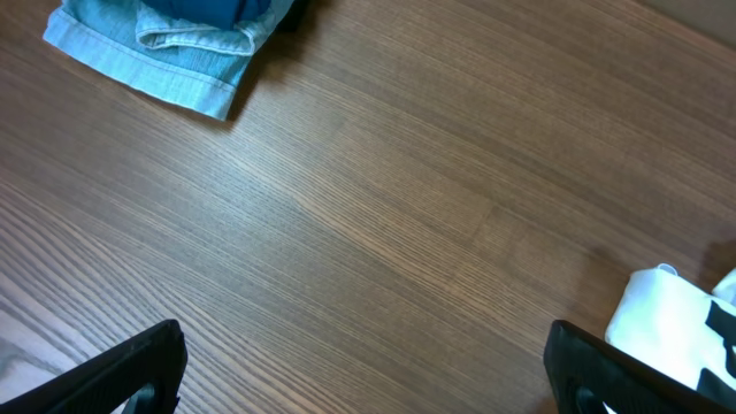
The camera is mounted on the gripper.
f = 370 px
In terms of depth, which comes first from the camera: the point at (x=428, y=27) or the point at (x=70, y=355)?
The point at (x=70, y=355), by the look of it.
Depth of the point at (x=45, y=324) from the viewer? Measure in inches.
It's roughly 12.8 inches from the lens.
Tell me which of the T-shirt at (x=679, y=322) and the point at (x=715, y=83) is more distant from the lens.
The point at (x=715, y=83) lies farther out.
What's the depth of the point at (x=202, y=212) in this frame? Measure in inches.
Depth: 13.6 inches.
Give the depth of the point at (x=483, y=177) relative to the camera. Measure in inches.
Maybe 14.1 inches.
